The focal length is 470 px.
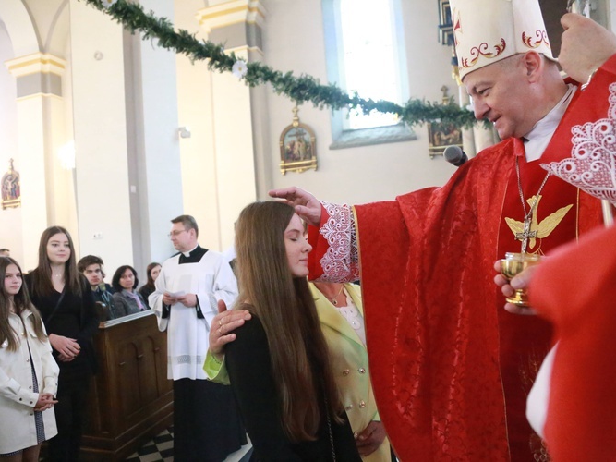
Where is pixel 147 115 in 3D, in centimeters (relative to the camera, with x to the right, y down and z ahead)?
(-234, -167, 683)

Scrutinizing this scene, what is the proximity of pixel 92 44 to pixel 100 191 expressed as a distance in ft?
7.00

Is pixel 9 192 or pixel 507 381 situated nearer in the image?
pixel 507 381

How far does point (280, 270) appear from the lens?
1.58 meters

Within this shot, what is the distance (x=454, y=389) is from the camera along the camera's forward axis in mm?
1405

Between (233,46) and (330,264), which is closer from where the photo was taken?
(330,264)

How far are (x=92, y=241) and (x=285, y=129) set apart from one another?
192 inches

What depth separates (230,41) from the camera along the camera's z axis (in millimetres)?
9883

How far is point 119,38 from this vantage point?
6656 mm

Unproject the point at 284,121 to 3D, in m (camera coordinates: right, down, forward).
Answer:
(-0.50, -2.37, 10.20)

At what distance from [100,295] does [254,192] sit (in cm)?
512

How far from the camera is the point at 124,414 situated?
13.5 feet

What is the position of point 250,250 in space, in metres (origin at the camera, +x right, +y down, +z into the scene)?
(-0.19, 0.07, 1.59)

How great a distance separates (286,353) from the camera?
1460mm

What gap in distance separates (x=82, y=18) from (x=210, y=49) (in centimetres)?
376

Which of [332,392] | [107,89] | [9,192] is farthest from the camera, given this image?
[9,192]

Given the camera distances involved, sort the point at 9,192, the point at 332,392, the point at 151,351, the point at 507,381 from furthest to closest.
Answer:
the point at 9,192 > the point at 151,351 > the point at 332,392 > the point at 507,381

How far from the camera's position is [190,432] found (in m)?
3.72

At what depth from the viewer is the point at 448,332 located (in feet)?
4.86

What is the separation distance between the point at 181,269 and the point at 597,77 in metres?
3.65

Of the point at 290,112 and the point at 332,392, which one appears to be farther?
the point at 290,112

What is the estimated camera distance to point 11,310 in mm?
3013

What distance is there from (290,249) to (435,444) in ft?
2.46
